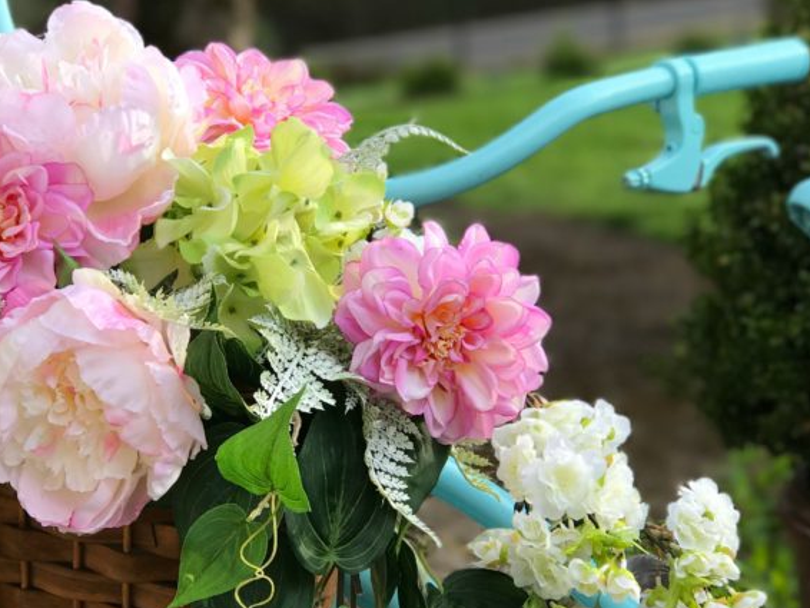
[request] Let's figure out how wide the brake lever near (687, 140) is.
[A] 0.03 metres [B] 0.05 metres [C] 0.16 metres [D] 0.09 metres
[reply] [D] 0.09 metres
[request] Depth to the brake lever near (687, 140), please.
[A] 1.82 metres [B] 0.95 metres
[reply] [A] 1.82 metres
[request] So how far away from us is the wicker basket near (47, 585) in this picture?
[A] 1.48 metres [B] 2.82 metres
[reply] [A] 1.48 metres
